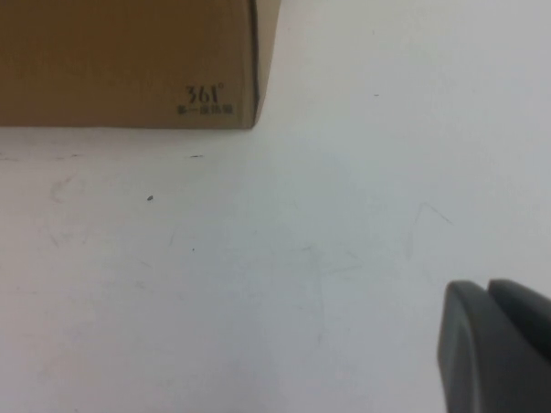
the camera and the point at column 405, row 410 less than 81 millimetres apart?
No.
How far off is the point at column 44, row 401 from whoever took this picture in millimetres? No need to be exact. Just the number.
207
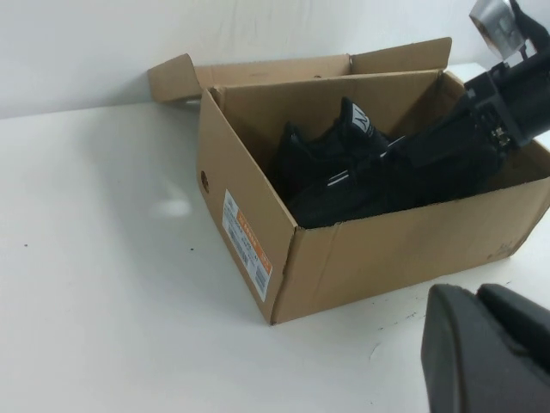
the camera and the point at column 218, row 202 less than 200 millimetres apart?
No.
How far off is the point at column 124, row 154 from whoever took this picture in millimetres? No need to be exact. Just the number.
635
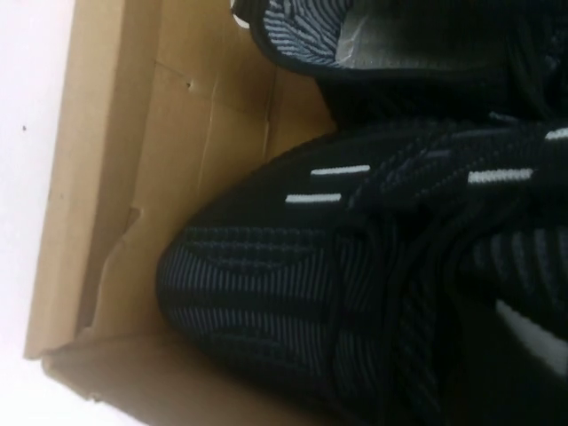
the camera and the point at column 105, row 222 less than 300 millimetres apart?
Yes.
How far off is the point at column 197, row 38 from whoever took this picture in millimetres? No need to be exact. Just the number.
249
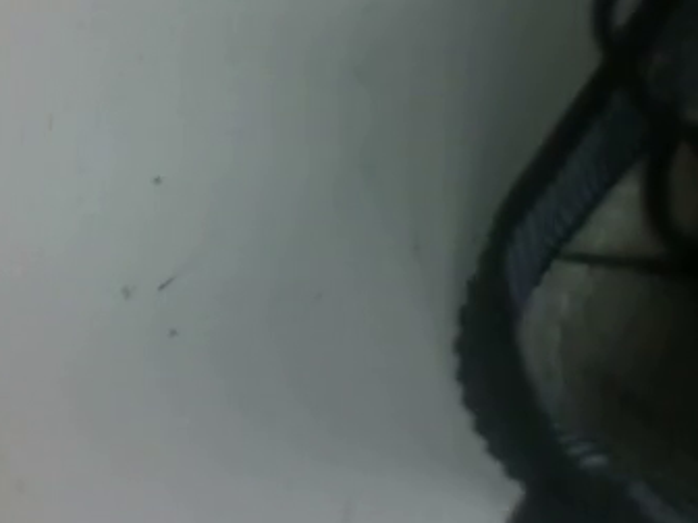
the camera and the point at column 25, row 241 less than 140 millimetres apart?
No.
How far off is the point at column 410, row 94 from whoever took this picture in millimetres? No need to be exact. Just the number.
314
